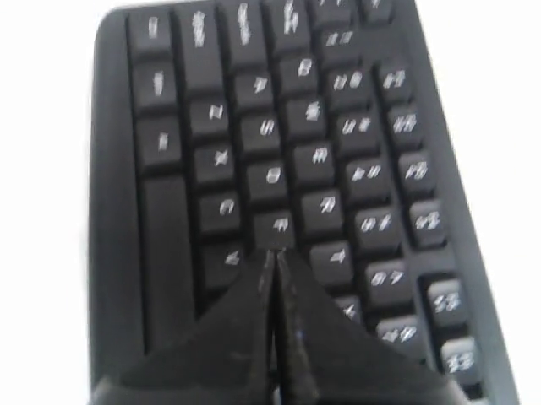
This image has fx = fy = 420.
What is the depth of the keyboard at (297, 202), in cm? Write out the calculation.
Real span ≈ 14.1 cm
Edges: (90, 202), (466, 202)
Span in the image = 466 − 90 = 376 px
Depth = focal length × real span / span in the image = 420 × 14.1 / 376 = 15.8 cm
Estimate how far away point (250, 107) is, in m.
0.162
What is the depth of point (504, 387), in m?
0.140
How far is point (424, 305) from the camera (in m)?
0.146
